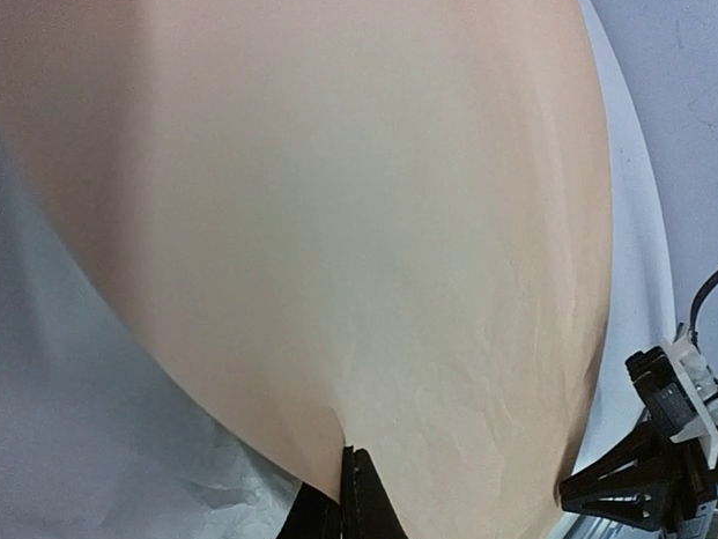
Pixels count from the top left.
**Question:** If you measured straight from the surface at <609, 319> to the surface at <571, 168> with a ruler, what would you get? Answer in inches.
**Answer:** My estimate is 5.6 in.

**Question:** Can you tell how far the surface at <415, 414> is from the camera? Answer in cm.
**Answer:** 15.9 cm from the camera.

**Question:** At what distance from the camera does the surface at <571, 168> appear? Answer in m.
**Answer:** About 0.265 m from the camera.

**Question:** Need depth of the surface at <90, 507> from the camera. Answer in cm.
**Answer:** The surface at <90, 507> sits about 9.1 cm away.

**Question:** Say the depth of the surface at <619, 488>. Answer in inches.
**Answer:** About 7.5 in.

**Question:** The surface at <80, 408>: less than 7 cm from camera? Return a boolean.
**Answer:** false

